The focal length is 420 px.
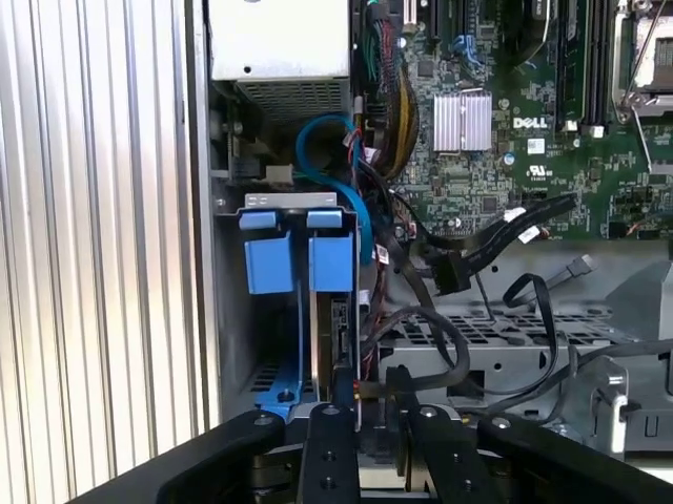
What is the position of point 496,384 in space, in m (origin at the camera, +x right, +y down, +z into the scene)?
(0.101, 0.081, 0.261)

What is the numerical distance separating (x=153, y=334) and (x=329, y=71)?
293 mm

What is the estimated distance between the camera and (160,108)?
1.163 ft

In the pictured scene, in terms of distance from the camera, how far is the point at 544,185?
32.7cm

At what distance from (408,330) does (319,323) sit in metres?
0.11

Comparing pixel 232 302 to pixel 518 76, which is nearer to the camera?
pixel 232 302

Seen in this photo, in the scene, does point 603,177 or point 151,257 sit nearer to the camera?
point 603,177

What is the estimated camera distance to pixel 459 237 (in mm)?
333

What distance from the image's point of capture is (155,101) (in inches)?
13.94

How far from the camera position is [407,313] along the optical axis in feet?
0.73

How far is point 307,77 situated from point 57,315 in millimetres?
335

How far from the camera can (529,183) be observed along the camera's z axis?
32.7 centimetres

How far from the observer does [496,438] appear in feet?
0.33

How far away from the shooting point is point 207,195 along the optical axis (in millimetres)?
188

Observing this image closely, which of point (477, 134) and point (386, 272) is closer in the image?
point (477, 134)

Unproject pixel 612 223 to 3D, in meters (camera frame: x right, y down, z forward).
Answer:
(0.217, -0.027, 0.324)

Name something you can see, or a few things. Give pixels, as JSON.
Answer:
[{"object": "black wire plug", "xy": [365, 396]}]

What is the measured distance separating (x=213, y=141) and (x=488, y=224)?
0.23m
